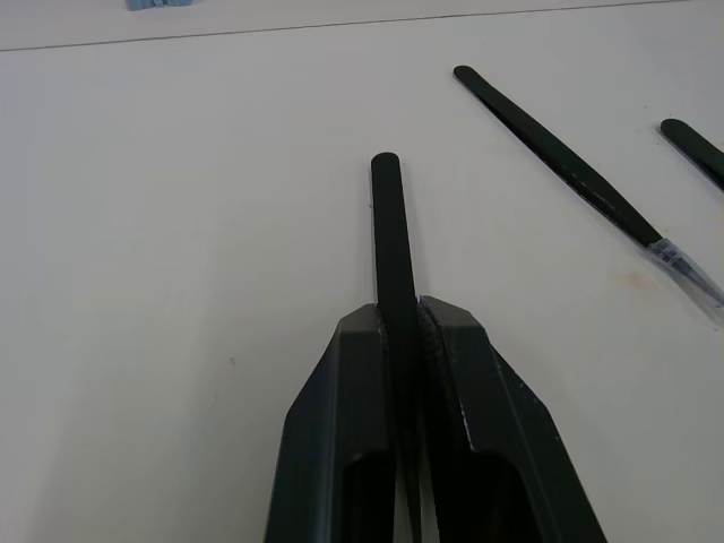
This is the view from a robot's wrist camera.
Estimate the distance from the camera to the spot at pixel (110, 526).
75 mm.
Estimate the distance from the camera to the spot at pixel (421, 365).
89 mm.
Estimate the distance from the camera to the spot at pixel (518, 278).
106 mm.
